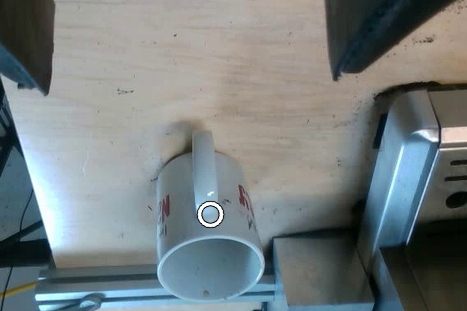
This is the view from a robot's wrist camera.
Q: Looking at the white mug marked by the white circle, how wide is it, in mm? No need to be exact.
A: About 76mm
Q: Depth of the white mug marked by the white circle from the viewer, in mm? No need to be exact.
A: About 360mm
